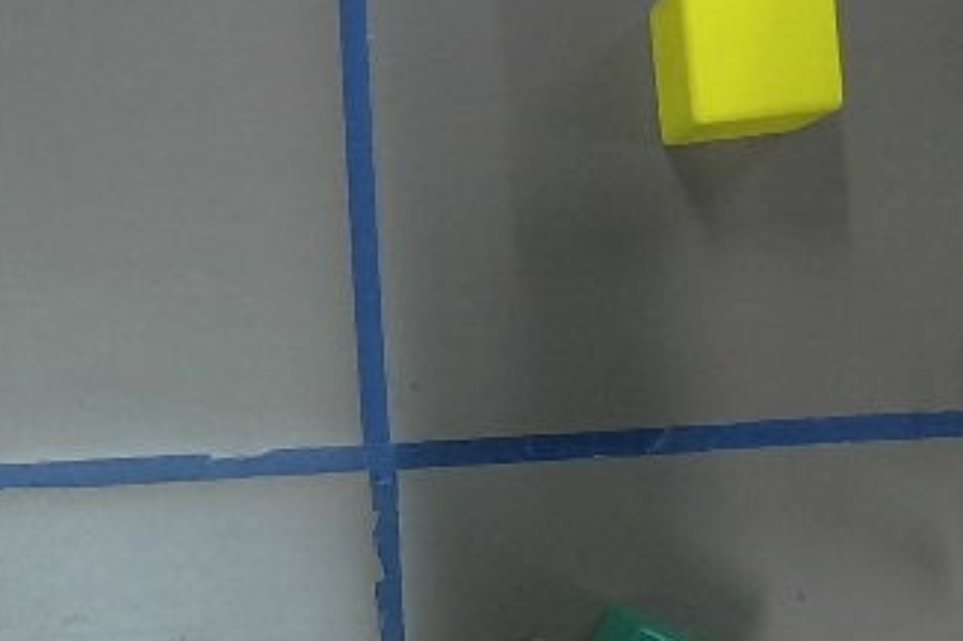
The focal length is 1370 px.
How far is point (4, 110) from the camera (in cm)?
49.9
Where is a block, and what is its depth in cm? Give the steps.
Pixel: (745, 42)
Edges: (655, 62), (836, 39)
Apparent span = √((836 - 655)² + (62 - 39)²) = 182 px
Real span ≈ 5.9 cm
Depth = focal length × real span / apparent span = 1370 × 5.9 / 182 = 44.4 cm
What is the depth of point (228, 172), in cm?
50.0
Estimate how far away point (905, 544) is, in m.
0.51
